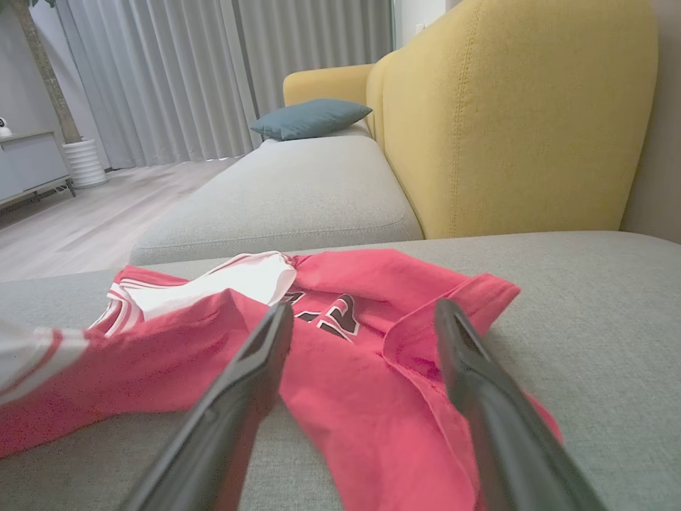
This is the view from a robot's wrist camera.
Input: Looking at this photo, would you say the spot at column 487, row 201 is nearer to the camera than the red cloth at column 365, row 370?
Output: no
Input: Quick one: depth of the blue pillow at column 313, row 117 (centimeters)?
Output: 165.7 cm
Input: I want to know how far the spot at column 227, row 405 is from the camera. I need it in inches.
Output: 2.8 in
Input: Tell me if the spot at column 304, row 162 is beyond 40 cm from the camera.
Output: yes
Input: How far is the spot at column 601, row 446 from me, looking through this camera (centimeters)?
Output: 16.7 cm
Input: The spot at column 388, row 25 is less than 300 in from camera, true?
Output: yes
